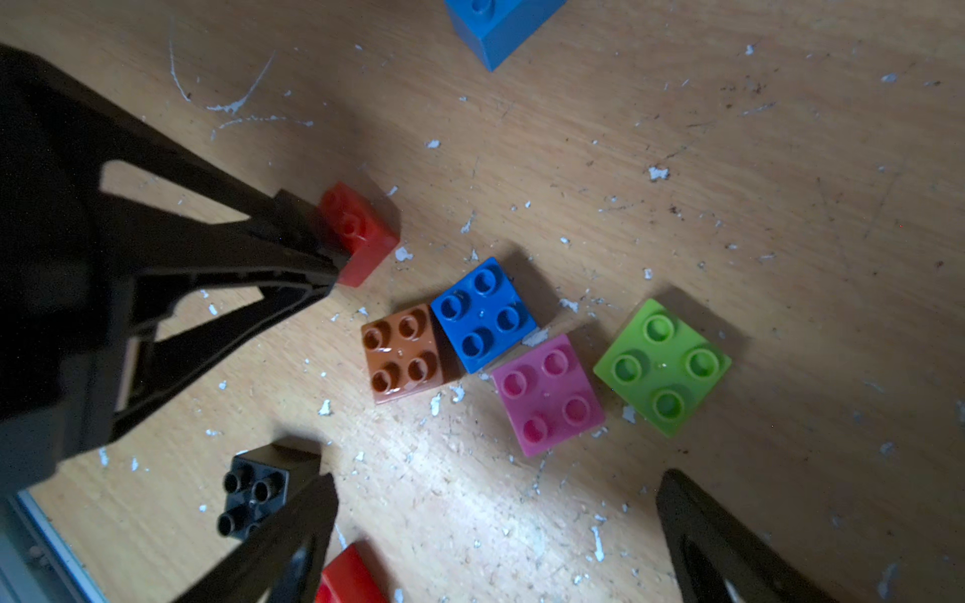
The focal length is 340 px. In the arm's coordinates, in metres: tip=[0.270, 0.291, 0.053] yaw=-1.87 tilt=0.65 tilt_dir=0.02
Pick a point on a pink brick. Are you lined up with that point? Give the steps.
Pink brick: at (548, 393)
Going straight down, the gripper lands at: (516, 447)
Gap right in the image ≈ 0.015 m
Gap up in the image ≈ 0.023 m
Image right, in the arm's axes = (cos(yaw), sin(yaw)) = (cos(-1.87), sin(-1.87)) = (-0.295, -0.956)
Image up, in the arm's axes = (-sin(yaw), cos(yaw)) = (0.956, -0.295)
Move = gap right · image right + gap up · image up = 0.015 · (-0.295, -0.956) + 0.023 · (0.956, -0.295) = (0.018, -0.021) m
Goal = tip + move = (0.270, 0.291) + (0.018, -0.021) = (0.288, 0.270) m
Length of the move = √(0.018² + (-0.021)²) = 0.028 m
Lined up (within 0.02 m)? 0.028 ≥ 0.02, so no
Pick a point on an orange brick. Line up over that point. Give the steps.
Orange brick: at (401, 356)
Going straight down, the gripper lands at: (516, 447)
Gap right in the image ≈ -0.042 m
Gap up in the image ≈ 0.035 m
Image right, in the arm's axes = (cos(yaw), sin(yaw)) = (cos(-1.87), sin(-1.87)) = (-0.295, -0.956)
Image up, in the arm's axes = (-sin(yaw), cos(yaw)) = (0.956, -0.295)
Move = gap right · image right + gap up · image up = -0.042 · (-0.295, -0.956) + 0.035 · (0.956, -0.295) = (0.046, 0.030) m
Goal = tip + move = (0.270, 0.291) + (0.046, 0.030) = (0.316, 0.321) m
Length of the move = √(0.046² + 0.030²) = 0.055 m
Lined up before moving (within 0.02 m)? 0.055 ≥ 0.02, so no
